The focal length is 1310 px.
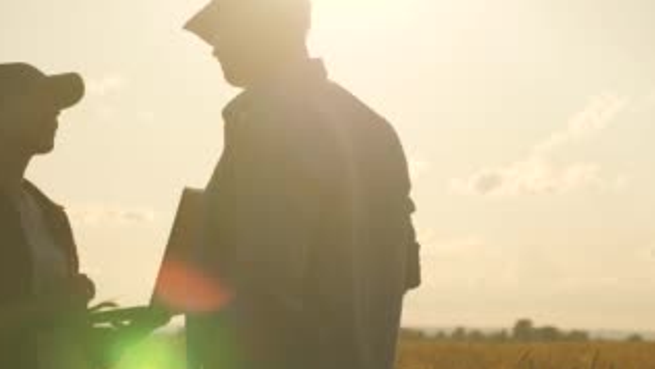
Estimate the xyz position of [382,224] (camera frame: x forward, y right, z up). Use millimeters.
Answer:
(3532, 146, -108)

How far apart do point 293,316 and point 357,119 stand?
579 mm

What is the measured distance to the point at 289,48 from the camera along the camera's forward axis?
11.4 ft

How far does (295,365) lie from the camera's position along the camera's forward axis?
3.29m

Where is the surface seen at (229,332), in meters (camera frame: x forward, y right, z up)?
(3.25, -0.24, -0.37)

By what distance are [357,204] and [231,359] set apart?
51 cm

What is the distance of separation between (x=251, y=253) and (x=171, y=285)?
441 millimetres

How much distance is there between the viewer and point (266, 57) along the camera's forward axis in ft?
11.4

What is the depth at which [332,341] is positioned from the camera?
3.34m

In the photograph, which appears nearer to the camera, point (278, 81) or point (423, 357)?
point (278, 81)

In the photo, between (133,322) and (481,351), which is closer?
(133,322)

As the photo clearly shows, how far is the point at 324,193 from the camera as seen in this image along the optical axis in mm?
3327

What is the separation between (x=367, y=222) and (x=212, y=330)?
20.1 inches

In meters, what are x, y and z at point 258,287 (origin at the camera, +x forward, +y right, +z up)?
(3.21, -0.17, -0.25)

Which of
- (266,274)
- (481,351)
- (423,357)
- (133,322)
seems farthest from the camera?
(481,351)

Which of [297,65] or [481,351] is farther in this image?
[481,351]

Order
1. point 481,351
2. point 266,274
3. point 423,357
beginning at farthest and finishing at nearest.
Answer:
1. point 481,351
2. point 423,357
3. point 266,274

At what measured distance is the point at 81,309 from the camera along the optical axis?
3856mm

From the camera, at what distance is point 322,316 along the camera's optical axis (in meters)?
3.32

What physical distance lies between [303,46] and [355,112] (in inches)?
9.0

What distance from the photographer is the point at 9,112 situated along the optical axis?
3.95 metres

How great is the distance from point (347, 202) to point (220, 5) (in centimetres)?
64

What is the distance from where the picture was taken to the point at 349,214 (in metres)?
3.35
